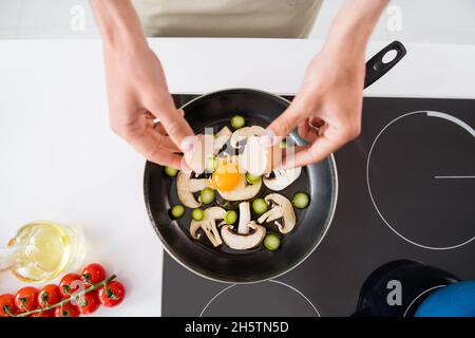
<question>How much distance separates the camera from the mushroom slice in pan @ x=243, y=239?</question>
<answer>About 0.779 meters</answer>
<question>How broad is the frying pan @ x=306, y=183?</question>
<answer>About 0.281 meters</answer>
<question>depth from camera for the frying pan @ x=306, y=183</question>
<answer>About 0.803 meters</answer>
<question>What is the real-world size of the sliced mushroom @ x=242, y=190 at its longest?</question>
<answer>About 0.061 meters</answer>
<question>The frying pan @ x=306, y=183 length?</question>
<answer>About 0.449 meters</answer>
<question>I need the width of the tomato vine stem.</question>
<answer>About 0.005 meters</answer>
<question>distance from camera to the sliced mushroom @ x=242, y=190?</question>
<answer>About 0.793 meters</answer>
